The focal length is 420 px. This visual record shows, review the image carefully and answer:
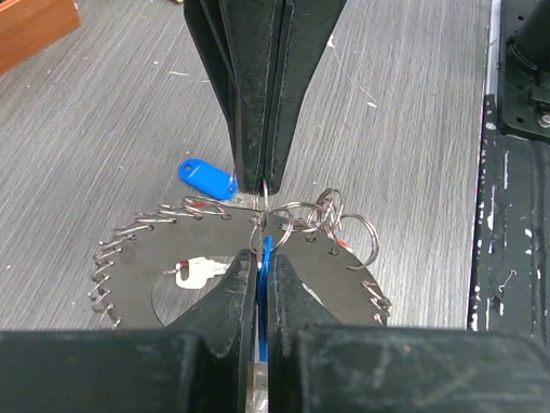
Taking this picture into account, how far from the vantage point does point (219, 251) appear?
17.3 cm

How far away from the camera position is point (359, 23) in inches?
16.72

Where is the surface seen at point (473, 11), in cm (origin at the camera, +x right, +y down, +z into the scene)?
(21.0, -20.6, 45.0)

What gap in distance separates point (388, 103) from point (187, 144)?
17.9 cm

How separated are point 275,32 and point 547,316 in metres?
0.282

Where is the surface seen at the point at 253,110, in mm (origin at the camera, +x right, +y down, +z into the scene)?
(-7, -30, 132)

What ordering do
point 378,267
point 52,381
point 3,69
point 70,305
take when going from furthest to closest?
point 3,69
point 378,267
point 70,305
point 52,381

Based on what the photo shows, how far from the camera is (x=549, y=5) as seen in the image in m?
0.360

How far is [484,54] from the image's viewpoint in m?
0.418

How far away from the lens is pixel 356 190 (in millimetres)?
328

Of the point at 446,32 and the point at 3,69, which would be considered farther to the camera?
the point at 446,32

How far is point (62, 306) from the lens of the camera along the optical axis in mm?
268

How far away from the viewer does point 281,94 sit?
0.429 ft

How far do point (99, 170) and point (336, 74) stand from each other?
0.222 meters

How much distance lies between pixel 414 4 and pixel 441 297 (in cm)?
31.6

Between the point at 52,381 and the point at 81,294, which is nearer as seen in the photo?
the point at 52,381

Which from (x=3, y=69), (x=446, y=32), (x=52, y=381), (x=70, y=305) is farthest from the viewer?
(x=446, y=32)

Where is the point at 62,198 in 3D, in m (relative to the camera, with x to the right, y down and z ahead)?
(-0.156, -0.006, 0.305)

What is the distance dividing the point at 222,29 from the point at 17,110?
280mm

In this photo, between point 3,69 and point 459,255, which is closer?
point 459,255

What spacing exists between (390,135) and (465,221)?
9.2 centimetres

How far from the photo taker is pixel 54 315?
0.265 m

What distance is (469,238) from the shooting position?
1.037 ft
